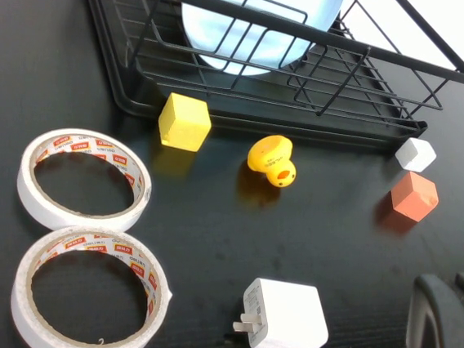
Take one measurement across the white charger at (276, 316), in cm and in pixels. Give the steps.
Physical size ≈ 6.1 cm
Edge pixels: (244, 311), (326, 324)
Apparent size = √((326 - 244)² + (324 - 311)²) = 83 px
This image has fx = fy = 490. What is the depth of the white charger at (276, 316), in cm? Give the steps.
Depth = focal length × physical size / apparent size = 490 × 6.1 / 83 = 36.0 cm
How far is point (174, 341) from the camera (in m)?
0.330
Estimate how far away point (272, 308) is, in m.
0.348
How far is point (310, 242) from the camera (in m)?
0.465
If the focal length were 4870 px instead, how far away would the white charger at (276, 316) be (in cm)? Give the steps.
Depth = focal length × physical size / apparent size = 4870 × 6.1 / 83 = 357.9 cm
